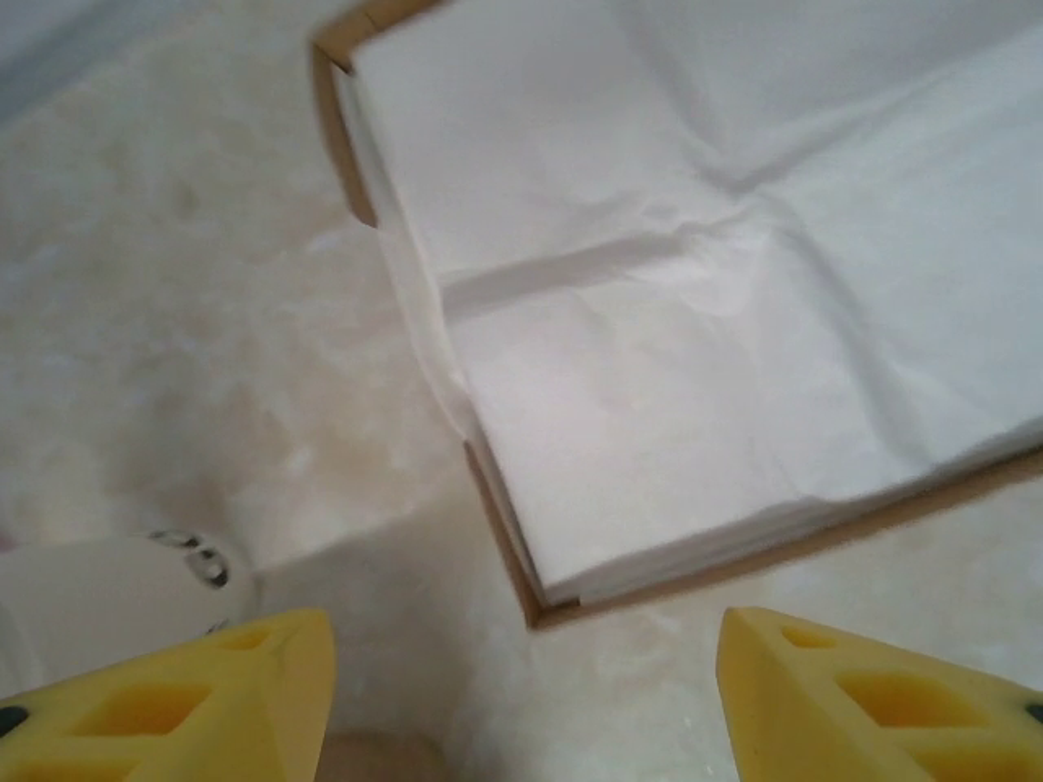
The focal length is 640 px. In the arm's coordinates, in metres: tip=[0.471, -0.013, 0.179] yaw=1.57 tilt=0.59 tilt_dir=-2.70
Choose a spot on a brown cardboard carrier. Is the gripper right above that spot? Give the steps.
Brown cardboard carrier: at (986, 479)
Spot straight below the gripper: (616, 541)
Error right in the image ≈ 0.100 m
Error up in the image ≈ 0.019 m
Image right, in the arm's axes = (cos(yaw), sin(yaw)) = (cos(1.57), sin(1.57)) = (0.001, 1.000)
Image up, in the arm's axes = (-sin(yaw), cos(yaw)) = (-1.000, 0.001)
Move = error right × image right + error up × image up = 0.100 × (0.001, 1.000) + 0.019 × (-1.000, 0.001) = (-0.019, 0.100) m
New position = tip + move = (0.471, -0.013) + (-0.019, 0.100) = (0.452, 0.087) m
Length of the move = √((-0.019)² + 0.100²) = 0.102 m
Lined up (within 0.02 m)? 0.102 ≥ 0.02, so no
